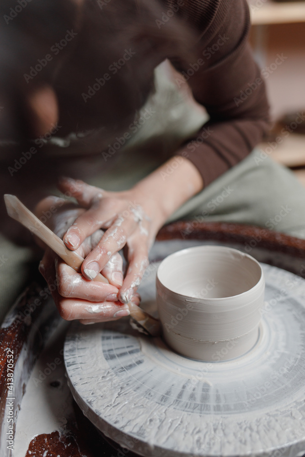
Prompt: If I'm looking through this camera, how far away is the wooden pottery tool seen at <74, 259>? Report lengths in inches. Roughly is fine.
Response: 16

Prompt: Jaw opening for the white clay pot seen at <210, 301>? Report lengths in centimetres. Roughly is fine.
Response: 9

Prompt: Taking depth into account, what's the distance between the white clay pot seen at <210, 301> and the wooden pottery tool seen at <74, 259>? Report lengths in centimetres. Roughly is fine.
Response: 12

